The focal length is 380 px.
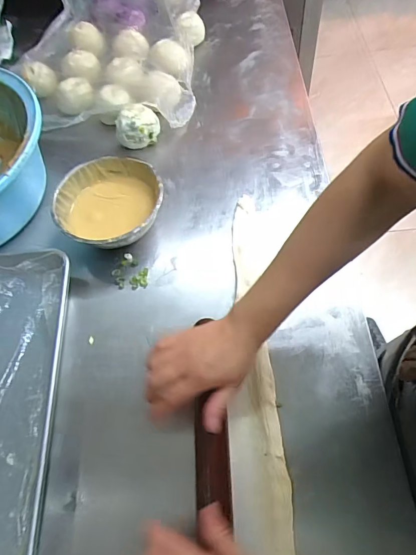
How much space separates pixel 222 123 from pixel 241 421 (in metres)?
0.536

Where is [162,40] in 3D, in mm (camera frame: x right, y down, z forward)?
(-98, -508, 827)

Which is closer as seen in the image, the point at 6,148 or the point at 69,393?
the point at 69,393

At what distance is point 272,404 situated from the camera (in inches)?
18.73

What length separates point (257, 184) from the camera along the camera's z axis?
647 mm

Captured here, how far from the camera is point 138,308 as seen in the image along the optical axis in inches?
22.37

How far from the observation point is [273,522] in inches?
16.31

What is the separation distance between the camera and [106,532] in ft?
1.494

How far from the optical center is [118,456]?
0.488 meters

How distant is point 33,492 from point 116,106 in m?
0.653

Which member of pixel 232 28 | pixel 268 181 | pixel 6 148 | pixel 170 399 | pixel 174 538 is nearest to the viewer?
pixel 174 538

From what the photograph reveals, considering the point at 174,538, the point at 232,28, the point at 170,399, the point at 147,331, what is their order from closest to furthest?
the point at 174,538 → the point at 170,399 → the point at 147,331 → the point at 232,28

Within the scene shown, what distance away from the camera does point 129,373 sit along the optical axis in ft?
1.759

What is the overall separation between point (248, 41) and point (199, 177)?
403 millimetres

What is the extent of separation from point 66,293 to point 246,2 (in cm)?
85.6

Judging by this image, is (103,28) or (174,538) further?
(103,28)

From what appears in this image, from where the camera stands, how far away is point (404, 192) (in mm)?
347

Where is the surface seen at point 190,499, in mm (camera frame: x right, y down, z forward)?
(-22, 278, 484)

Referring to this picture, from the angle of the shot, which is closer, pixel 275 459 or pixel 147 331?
pixel 275 459

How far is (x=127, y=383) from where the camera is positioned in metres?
0.530

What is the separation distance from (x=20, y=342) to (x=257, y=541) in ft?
1.331

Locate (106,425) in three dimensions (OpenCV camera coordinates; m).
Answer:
(-0.132, 0.192, 0.499)

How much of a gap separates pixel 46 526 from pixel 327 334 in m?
0.410
